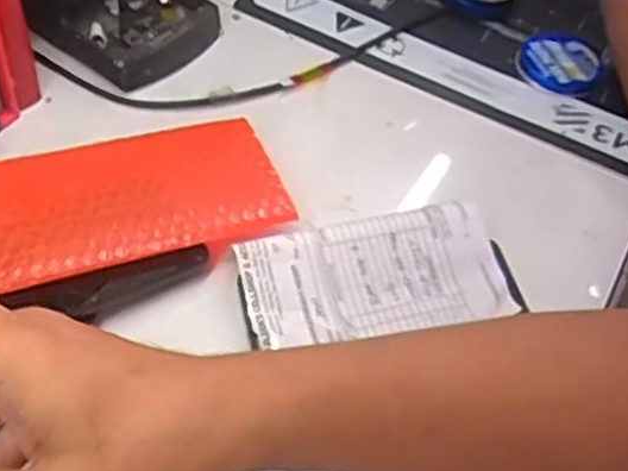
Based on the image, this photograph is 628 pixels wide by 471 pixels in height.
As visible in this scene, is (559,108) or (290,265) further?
(559,108)

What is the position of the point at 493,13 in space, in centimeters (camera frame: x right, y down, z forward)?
(14.5, -18.0, 63.7)

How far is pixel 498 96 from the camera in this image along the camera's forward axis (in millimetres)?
579

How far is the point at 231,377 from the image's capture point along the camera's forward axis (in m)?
0.306

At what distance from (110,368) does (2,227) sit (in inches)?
6.72

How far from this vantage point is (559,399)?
340 mm

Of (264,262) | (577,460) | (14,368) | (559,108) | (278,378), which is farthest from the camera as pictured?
(559,108)

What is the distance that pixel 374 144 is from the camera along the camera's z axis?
0.550 meters

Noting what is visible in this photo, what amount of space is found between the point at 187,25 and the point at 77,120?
0.109 m

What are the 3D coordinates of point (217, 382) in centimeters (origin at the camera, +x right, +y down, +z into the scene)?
(-3.7, 5.6, 30.2)

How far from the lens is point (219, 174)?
467mm

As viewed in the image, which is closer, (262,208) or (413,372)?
(413,372)

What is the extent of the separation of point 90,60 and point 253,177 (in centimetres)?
16.8

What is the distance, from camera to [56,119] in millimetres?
527

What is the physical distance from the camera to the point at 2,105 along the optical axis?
515 millimetres

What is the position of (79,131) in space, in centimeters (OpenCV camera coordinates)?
(-15.7, -7.0, 52.3)

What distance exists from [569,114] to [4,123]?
1.293 ft

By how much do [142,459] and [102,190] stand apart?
0.207m

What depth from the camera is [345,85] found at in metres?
0.571

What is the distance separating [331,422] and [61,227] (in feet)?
0.655

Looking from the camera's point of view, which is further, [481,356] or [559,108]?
[559,108]

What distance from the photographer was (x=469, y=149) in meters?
0.545

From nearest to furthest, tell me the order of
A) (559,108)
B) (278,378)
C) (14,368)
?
(14,368), (278,378), (559,108)
